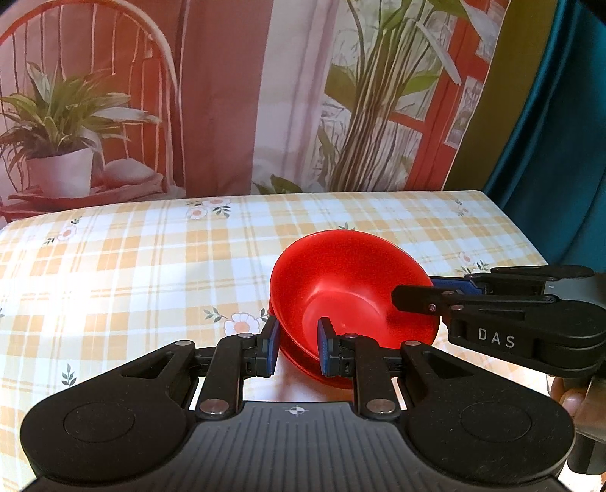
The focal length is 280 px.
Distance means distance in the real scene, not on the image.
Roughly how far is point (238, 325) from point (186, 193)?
304mm

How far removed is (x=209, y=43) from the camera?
11.03 inches

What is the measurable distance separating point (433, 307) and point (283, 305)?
0.098 meters

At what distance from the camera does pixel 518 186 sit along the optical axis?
0.518m

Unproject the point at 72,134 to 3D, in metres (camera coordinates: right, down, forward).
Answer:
(-0.345, -0.187, 0.302)

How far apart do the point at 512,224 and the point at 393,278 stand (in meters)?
0.458

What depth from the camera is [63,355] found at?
0.186 meters

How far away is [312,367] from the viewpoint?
149mm

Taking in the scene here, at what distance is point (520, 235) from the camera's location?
0.445m

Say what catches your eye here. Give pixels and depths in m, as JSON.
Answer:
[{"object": "red bowl", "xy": [349, 295], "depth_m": 0.227}, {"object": "table", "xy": [133, 265], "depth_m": 0.273}]

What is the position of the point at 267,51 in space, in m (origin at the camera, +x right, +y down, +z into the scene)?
(-0.039, -0.277, 0.309)

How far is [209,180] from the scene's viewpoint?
451 millimetres

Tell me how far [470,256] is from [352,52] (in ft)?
1.138

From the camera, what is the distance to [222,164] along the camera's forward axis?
0.435m

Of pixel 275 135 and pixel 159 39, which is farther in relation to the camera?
pixel 275 135

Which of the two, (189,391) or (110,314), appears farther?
(110,314)

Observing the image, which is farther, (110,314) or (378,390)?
(110,314)

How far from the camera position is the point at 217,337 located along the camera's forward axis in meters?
0.237
